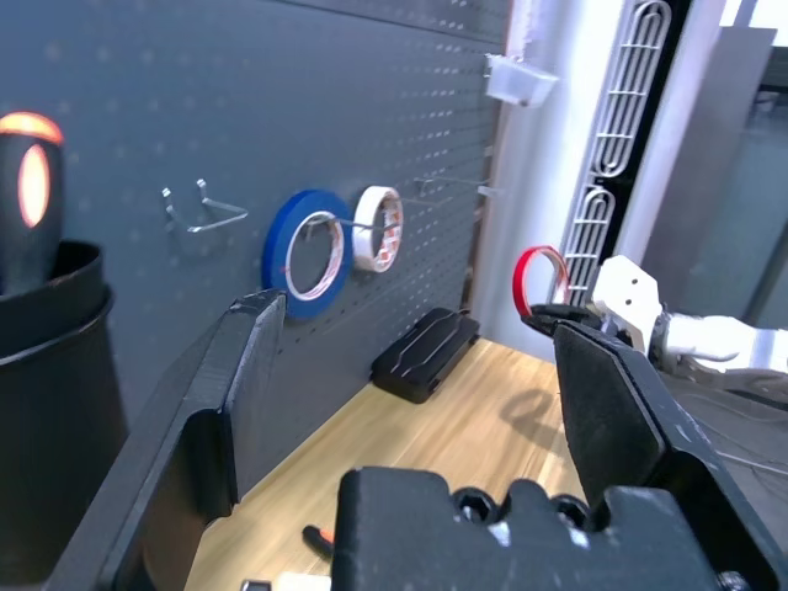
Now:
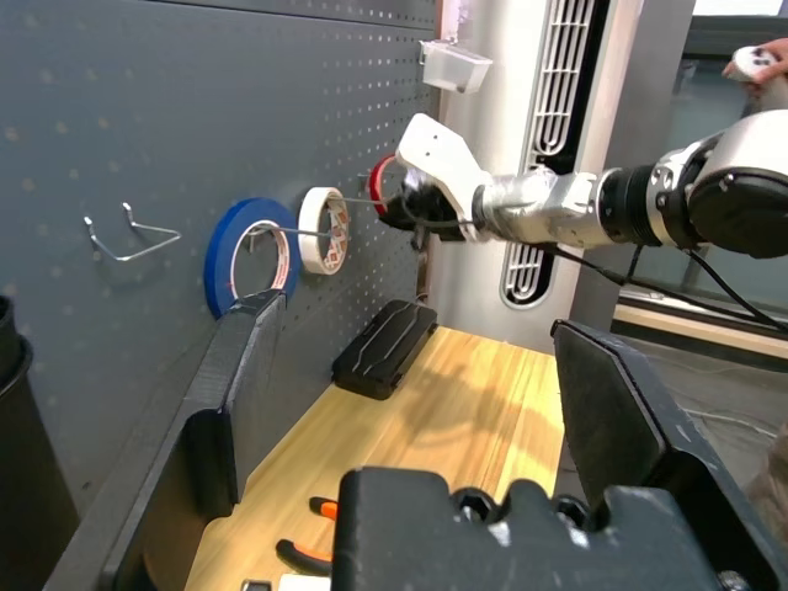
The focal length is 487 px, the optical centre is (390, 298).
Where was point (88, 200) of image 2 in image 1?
[167, 173]
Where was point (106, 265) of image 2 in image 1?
[177, 236]
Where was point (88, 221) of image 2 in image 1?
[166, 192]
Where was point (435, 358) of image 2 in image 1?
[474, 369]
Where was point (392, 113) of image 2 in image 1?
[453, 122]
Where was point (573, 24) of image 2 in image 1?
[644, 46]
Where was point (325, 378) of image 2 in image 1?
[364, 376]
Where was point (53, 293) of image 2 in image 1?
[128, 256]
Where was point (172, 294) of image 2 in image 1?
[232, 272]
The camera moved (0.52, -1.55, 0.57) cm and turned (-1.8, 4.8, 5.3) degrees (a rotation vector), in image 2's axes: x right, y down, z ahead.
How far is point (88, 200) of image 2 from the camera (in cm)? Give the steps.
In image 1: (167, 173)
Lens distortion: small
With the camera's turn undone = (167, 173) rotated by (1.8, -4.8, -5.3) degrees = (101, 175)
Parallax in y = 175 − 200 = -25 px
Pixels from centre = 175 − 298 = -123 px
Depth = (focal length × move down − pixels from centre × move ahead) / parallax = (487 × (-1.55) − (-123) × 0.57) / (-25) = (-754.85 − (-70.11)) / (-25) = -684.74 / (-25) = 27.4 cm
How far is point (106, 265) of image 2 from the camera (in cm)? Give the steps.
In image 1: (177, 236)
Lens distortion: small
With the camera's turn undone = (177, 236) rotated by (1.8, -4.8, -5.3) degrees = (120, 240)
Parallax in y = 240 − 265 = -25 px
Pixels from centre = 240 − 298 = -58 px
Depth = (focal length × move down − pixels from centre × move ahead) / parallax = (487 × (-1.55) − (-58) × 0.57) / (-25) = (-754.85 − (-33.06)) / (-25) = -721.79 / (-25) = 28.9 cm
